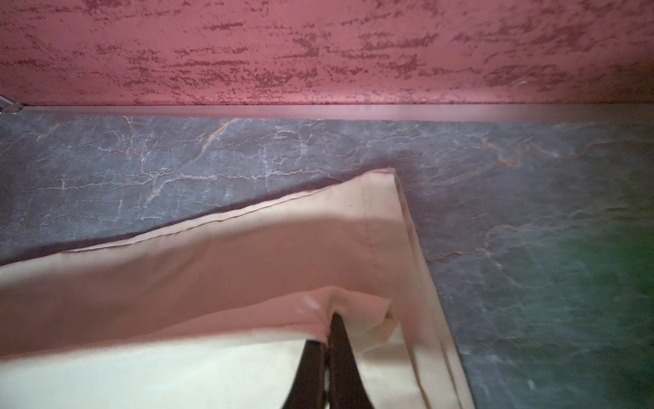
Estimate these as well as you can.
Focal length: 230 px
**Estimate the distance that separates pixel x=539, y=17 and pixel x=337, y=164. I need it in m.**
The distance is about 0.146 m.

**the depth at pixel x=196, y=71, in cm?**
23.2 cm.

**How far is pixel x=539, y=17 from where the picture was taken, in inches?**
Pixel x=539, y=17 sits about 5.2 in away.

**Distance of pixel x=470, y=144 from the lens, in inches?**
Close to 6.6 in.

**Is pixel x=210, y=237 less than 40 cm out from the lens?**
yes

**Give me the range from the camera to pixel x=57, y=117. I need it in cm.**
Estimated at 31.8 cm.

